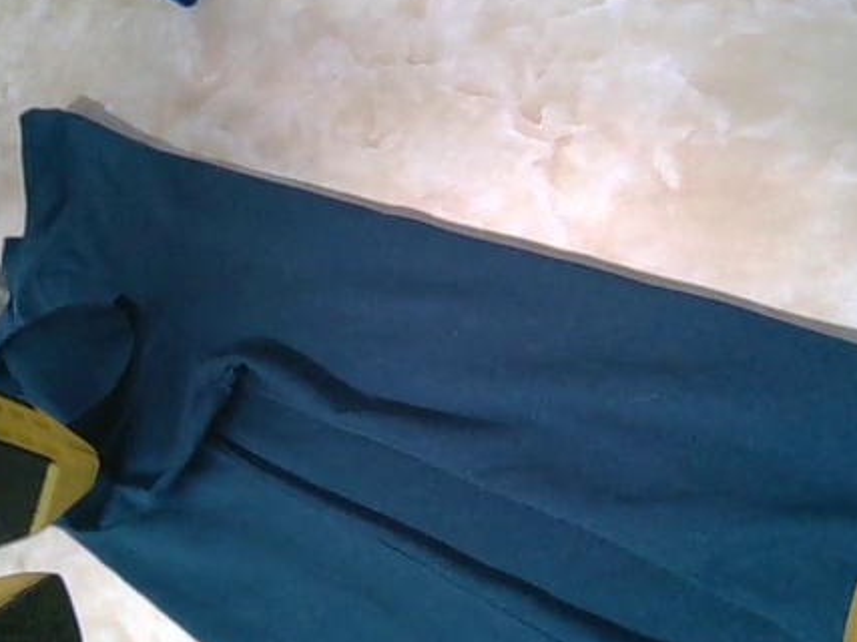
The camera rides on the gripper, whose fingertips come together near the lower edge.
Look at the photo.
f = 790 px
Query: Would you need to slide right to line up with the cloth at <526, 518>? (yes/no)
Result: yes
Query: Would the gripper still be short of the cloth at <526, 518> after advancing 9 in in the direction it points? (yes/no)
Result: no
